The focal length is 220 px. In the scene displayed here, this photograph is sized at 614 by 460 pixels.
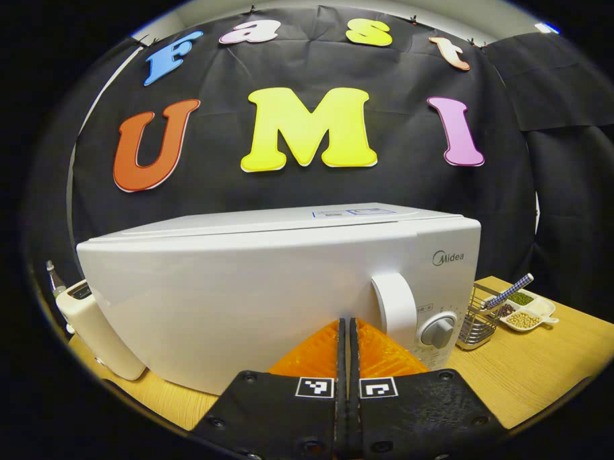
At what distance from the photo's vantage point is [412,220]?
0.497 feet

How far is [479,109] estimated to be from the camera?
1.530 ft

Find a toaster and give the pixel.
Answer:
(96,331)

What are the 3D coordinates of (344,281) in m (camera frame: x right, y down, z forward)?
(0.023, 0.037, 0.131)

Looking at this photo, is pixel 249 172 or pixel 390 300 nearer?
pixel 390 300

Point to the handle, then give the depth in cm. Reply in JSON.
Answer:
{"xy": [395, 306], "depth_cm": 11.4}

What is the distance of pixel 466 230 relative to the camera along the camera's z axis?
13.1 cm

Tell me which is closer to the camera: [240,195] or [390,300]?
[390,300]

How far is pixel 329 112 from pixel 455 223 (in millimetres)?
509

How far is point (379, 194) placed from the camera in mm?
518

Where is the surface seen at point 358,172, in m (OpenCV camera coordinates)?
(0.127, -0.165, 0.513)

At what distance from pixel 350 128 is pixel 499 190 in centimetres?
54.3

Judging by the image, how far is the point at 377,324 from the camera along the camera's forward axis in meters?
0.14

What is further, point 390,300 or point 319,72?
point 319,72

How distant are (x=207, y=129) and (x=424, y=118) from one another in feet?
2.03

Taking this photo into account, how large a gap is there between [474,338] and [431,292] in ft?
0.71

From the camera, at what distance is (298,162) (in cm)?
50.6

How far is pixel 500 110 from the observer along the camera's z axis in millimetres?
441

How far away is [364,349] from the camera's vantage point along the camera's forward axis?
9.6 centimetres
